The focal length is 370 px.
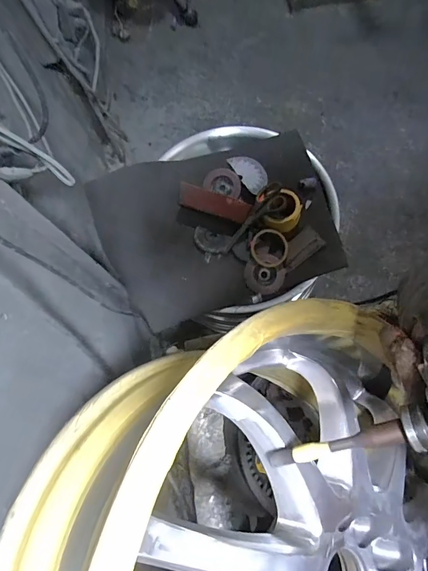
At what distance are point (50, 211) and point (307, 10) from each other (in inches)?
53.96

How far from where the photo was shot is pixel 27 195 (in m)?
0.786

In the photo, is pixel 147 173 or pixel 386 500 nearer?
pixel 386 500

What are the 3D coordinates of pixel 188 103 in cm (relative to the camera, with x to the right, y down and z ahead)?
(-8.4, -69.2, 147.4)

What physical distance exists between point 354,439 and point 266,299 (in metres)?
0.606

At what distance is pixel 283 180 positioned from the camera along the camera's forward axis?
911 millimetres

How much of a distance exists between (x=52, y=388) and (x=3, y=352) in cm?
11.5

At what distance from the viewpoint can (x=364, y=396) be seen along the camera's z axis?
0.440m

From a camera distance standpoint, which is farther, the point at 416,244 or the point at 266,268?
the point at 416,244

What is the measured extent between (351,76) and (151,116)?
75.3cm

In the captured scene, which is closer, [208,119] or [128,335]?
[128,335]

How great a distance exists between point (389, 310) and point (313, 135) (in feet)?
3.300

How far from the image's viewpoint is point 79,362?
2.250 ft

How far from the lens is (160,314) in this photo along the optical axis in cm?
85.5

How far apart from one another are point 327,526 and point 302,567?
3.9 centimetres

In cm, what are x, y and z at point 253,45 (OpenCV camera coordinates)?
(15.7, -88.2, 140.5)

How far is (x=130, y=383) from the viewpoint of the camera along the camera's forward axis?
429 mm

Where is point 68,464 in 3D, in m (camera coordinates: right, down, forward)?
(-0.131, 0.166, 0.348)

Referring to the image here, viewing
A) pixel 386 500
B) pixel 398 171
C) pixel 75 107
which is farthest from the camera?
pixel 398 171

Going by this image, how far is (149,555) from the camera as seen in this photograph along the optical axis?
9.00 inches

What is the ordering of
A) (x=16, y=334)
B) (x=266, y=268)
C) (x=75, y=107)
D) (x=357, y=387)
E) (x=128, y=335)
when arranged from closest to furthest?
(x=357, y=387), (x=16, y=334), (x=266, y=268), (x=128, y=335), (x=75, y=107)

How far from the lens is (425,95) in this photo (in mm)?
1322

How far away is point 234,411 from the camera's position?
0.304m
